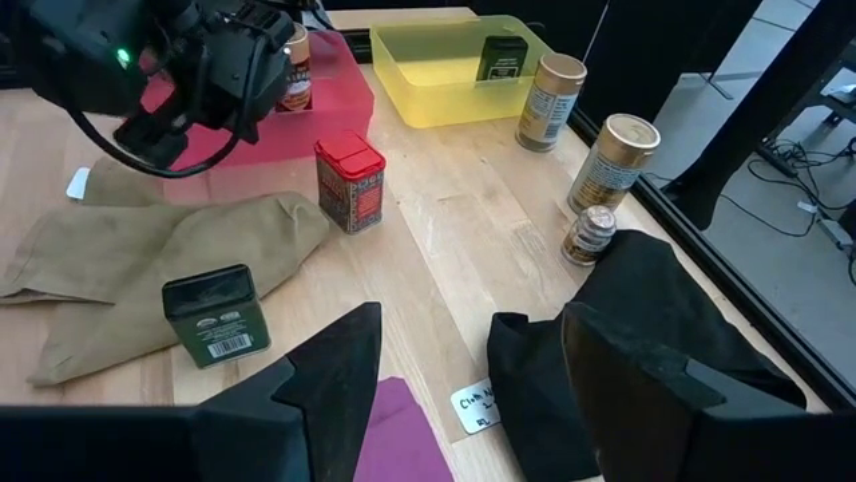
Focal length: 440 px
Measured from the camera, the closer of the purple cloth and the white card at pixel (474, 403) is the purple cloth.
The distance from the camera to the red box at pixel (352, 165) comes out to 0.401 metres.
The span of the red box at pixel (352, 165) along its longest direction is 0.101 metres.
